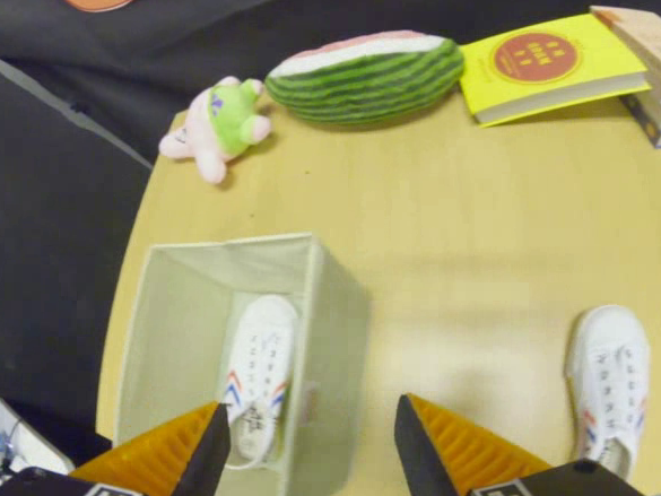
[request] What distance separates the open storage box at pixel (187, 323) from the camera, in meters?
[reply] Roughly 0.358 m.
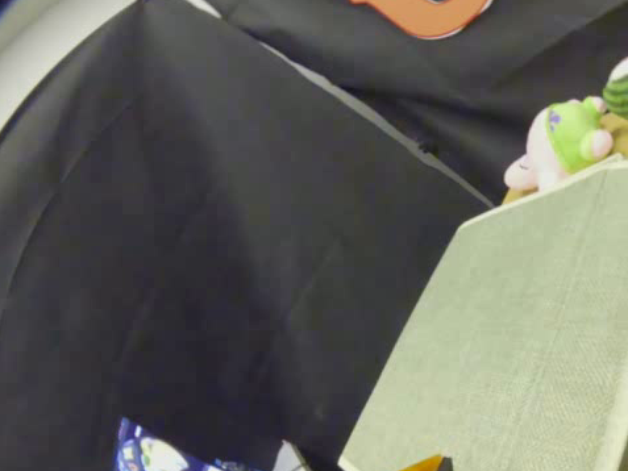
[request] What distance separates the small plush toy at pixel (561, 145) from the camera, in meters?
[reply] Roughly 0.512 m.
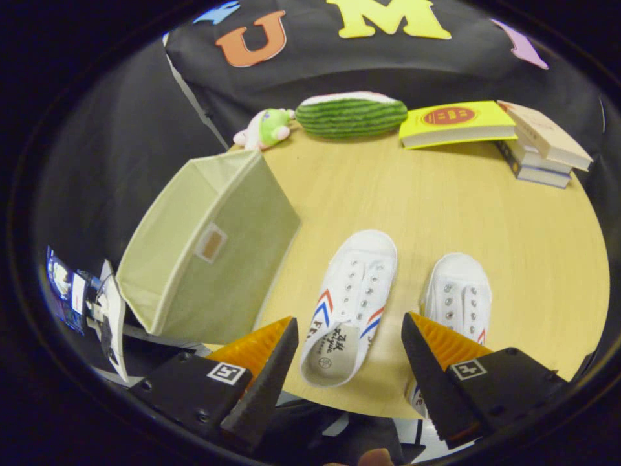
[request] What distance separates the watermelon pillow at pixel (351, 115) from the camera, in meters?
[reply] Roughly 0.386 m.
